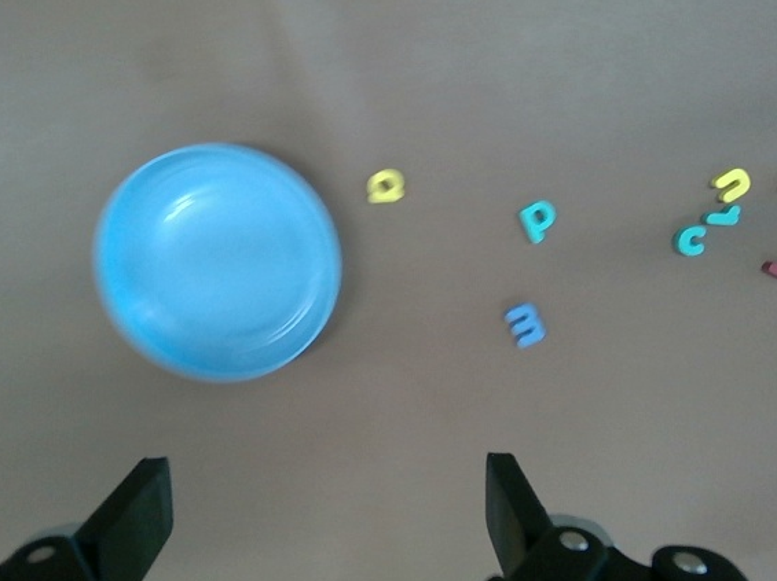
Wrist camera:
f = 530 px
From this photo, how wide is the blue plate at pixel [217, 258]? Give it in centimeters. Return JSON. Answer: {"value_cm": 20.2}
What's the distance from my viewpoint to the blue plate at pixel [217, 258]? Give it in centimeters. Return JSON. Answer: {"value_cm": 45.3}
